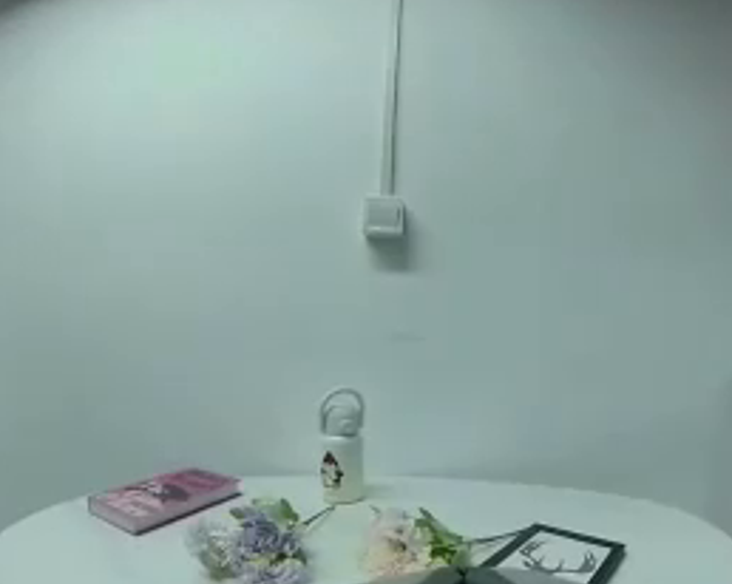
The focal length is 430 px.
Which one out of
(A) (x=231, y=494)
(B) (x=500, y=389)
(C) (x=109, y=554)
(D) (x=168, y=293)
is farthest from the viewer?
(D) (x=168, y=293)

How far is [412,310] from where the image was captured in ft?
3.088

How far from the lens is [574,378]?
0.880 m

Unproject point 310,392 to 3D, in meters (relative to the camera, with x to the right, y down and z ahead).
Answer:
(-0.126, 0.220, 0.941)

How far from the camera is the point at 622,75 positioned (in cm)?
96.1

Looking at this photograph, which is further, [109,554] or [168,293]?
[168,293]

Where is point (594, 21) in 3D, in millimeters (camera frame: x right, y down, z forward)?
(577, -769, 988)

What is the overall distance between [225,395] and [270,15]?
0.962 metres

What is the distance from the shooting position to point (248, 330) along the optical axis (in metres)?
0.973

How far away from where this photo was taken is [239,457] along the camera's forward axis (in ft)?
3.084

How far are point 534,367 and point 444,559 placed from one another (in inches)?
21.82

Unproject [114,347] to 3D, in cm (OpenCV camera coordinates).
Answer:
(-61.5, 11.8, 100.9)

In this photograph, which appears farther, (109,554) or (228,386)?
(228,386)

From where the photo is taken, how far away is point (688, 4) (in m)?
0.967

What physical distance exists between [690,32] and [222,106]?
1.303 m

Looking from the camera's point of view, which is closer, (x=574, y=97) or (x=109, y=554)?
(x=109, y=554)

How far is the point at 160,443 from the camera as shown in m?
0.967

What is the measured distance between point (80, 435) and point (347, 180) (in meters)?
0.911

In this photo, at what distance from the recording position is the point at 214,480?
0.794 metres

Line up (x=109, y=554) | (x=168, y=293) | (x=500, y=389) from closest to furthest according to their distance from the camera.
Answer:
(x=109, y=554)
(x=500, y=389)
(x=168, y=293)

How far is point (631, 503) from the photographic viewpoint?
63.8 cm

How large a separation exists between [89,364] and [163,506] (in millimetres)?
524

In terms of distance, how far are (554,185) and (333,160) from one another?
0.518 metres
